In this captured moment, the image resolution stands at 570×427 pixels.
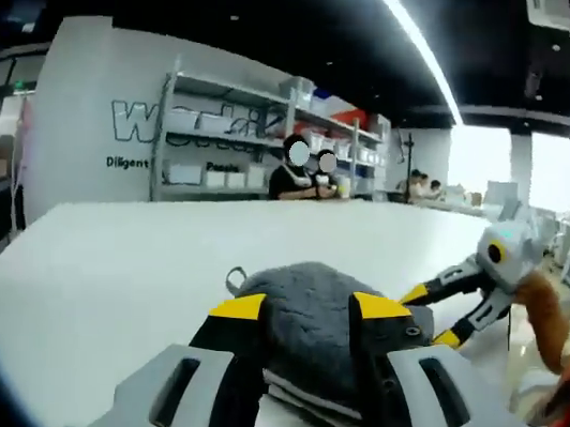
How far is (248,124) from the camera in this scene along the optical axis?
296.0 cm

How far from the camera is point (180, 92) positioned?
220.2 centimetres

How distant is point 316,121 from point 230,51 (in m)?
1.688

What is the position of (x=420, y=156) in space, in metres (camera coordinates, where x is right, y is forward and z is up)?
(3.645, 5.225, 1.500)

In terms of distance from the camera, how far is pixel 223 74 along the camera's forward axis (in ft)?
8.206

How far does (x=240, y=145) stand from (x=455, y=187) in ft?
10.850

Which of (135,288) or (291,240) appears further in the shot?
(291,240)

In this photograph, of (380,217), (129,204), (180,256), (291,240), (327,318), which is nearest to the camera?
(327,318)

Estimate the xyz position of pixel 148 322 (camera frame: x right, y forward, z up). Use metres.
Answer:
(-0.168, 0.216, -0.134)

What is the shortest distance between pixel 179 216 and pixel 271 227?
1.071 feet

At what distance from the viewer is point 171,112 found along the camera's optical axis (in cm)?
200.6

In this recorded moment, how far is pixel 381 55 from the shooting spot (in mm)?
2501

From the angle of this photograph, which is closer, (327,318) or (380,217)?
(327,318)

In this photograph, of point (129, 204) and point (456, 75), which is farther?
point (456, 75)

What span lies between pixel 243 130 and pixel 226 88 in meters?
0.812

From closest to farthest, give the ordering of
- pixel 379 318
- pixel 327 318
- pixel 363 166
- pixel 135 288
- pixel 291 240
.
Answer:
pixel 379 318, pixel 327 318, pixel 135 288, pixel 291 240, pixel 363 166

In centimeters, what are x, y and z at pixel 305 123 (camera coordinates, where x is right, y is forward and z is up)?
(31.6, 341.0, 142.7)

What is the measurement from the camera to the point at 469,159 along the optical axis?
14.080 ft

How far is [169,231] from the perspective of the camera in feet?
1.865

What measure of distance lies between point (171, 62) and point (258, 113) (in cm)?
146.1

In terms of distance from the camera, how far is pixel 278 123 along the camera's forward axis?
10.180ft

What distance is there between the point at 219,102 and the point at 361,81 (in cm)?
253.5

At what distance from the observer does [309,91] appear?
2786 mm
